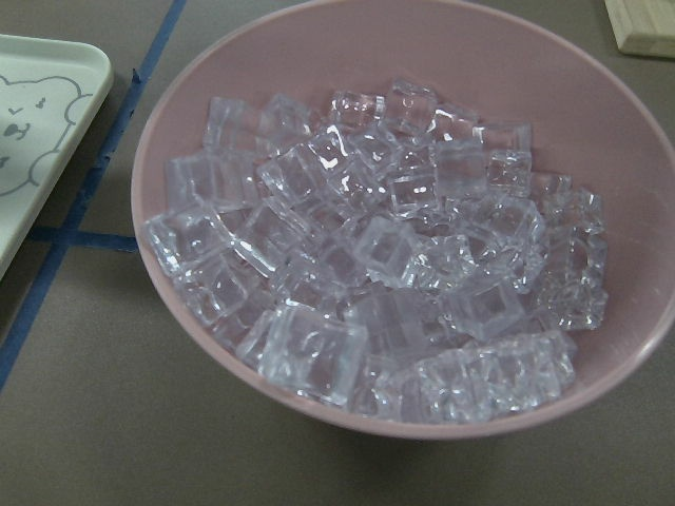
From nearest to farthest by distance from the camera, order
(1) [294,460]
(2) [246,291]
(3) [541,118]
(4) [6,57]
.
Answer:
(2) [246,291] < (1) [294,460] < (3) [541,118] < (4) [6,57]

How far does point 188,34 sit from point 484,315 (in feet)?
1.010

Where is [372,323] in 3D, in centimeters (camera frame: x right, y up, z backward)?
(1.3, -2.6, -18.9)

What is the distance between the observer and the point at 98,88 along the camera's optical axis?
1.052ft

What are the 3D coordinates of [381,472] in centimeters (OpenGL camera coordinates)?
(1.9, -9.6, -21.7)

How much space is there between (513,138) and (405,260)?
0.091 metres

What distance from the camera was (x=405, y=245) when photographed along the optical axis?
21.1cm

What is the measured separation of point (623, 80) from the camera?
35.3 cm

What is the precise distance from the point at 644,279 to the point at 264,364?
0.146m

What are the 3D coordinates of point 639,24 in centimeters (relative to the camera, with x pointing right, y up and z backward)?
(22.5, 17.2, -36.3)

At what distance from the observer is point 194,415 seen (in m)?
0.227

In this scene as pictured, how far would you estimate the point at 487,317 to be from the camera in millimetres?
194

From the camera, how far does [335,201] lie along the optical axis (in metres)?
0.226

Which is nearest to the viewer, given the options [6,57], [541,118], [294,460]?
[294,460]

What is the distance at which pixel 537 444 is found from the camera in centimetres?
22.6

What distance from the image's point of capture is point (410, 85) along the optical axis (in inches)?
10.09

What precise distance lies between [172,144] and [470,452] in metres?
0.187

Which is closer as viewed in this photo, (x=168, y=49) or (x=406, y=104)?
(x=406, y=104)

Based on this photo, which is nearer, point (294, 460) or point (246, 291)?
point (246, 291)

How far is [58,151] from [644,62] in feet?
1.359

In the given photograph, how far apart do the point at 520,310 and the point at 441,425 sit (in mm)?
74

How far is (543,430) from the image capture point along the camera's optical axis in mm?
229
